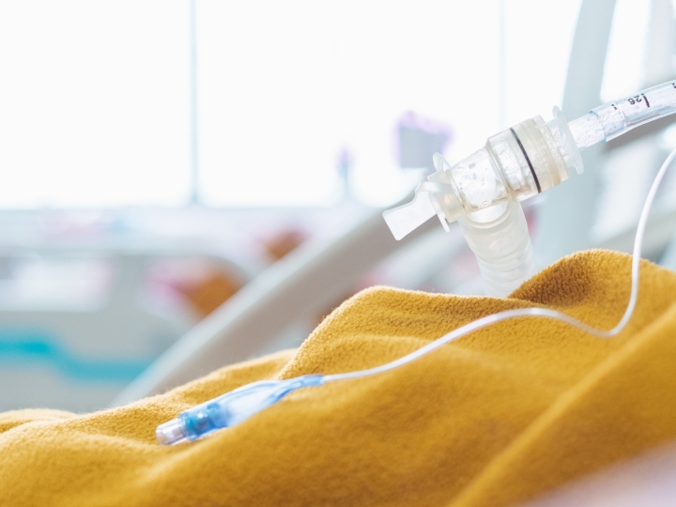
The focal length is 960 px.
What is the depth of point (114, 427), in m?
0.319
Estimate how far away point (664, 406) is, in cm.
25.4
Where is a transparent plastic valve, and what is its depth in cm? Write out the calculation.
Location: (492, 176)
Endpoints: (387, 222), (573, 138)
Apparent span = sqrt((573 - 387)^2 + (222 - 138)^2) = 204 px
True span: about 7.1 cm
Depth = focal length * true span / apparent span = 960 * 7.1 / 204 = 33.4 cm
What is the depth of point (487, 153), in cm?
33.4
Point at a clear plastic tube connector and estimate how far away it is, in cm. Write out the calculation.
Location: (230, 408)
Endpoints: (157, 438), (320, 375)
Apparent span = sqrt((320 - 157)^2 + (438 - 375)^2) = 175 px
True span: about 5.3 cm
Depth = focal length * true span / apparent span = 960 * 5.3 / 175 = 29.1 cm
